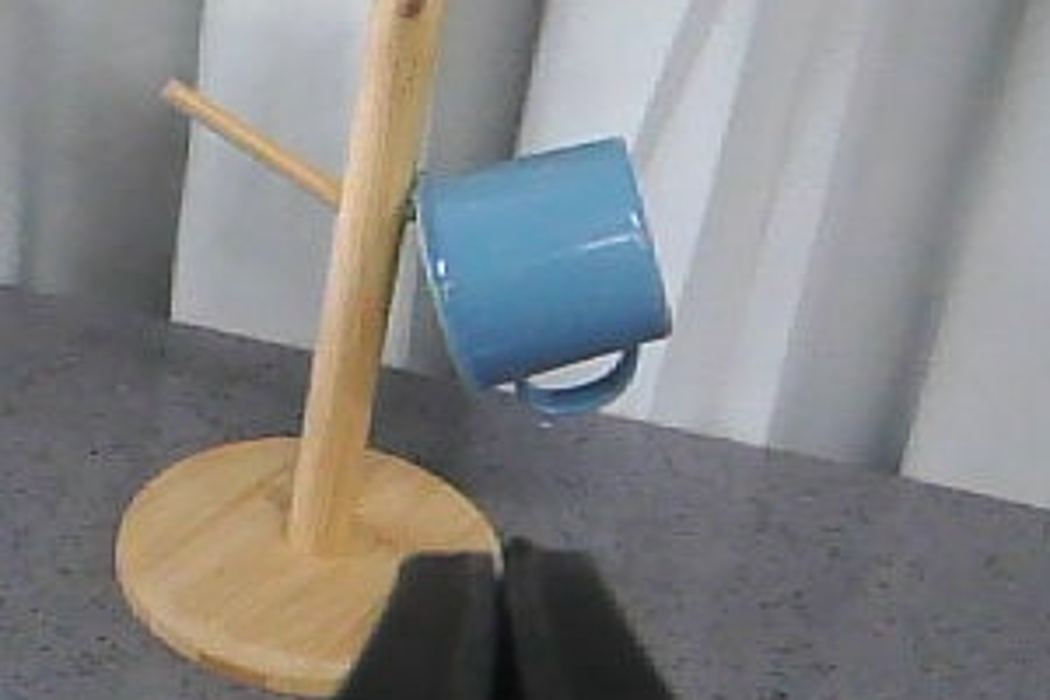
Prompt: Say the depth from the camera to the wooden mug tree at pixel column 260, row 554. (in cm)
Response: 56.3 cm.

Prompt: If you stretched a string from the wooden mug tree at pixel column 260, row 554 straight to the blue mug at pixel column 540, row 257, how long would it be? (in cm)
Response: 14.4 cm.

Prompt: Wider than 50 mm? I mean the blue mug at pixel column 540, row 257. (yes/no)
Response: Yes.

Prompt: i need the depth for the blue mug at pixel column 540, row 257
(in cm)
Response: 50.9 cm.

